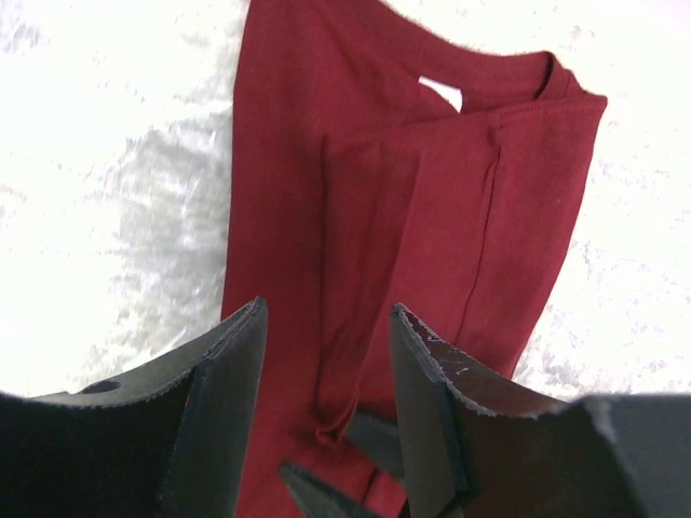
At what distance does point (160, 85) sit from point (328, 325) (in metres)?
0.162

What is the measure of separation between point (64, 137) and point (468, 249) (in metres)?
0.245

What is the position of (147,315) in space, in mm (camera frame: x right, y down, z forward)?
(-107, 29, 229)

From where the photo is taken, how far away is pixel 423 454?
0.086 m

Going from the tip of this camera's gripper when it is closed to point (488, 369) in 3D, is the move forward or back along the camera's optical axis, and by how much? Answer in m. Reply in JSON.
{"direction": "back", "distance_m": 0.059}

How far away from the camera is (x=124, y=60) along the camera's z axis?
19.7 cm

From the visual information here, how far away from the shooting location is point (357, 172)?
0.816 ft

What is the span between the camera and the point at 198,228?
8.98 inches

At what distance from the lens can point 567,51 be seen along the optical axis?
29.8cm

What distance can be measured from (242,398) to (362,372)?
172 millimetres

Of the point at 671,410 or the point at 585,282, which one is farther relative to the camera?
the point at 585,282

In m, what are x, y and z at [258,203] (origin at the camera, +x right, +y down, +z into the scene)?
(-0.047, -0.032, 0.232)

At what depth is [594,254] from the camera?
36.3cm

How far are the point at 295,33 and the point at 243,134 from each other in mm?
58

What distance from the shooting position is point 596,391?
1.359 ft

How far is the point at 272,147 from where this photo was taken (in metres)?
0.228

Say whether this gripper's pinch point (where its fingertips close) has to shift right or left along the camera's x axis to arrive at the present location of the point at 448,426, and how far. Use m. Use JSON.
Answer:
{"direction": "right", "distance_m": 0.022}

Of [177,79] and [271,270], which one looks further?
[271,270]

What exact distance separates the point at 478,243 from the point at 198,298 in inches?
7.50

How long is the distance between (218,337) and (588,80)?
1.101 ft

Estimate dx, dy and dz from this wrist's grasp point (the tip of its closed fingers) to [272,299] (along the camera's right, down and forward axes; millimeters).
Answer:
(-36, 5, 102)

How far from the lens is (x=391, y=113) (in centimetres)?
24.9

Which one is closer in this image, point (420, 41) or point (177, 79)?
point (177, 79)

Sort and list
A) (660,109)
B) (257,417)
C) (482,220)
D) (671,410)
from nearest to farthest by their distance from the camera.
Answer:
(671,410) → (257,417) → (482,220) → (660,109)

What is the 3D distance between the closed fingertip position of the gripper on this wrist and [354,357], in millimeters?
134

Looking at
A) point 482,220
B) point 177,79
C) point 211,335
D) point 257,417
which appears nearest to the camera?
point 211,335

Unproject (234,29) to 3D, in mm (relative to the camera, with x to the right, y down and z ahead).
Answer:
(-55, -117, 212)
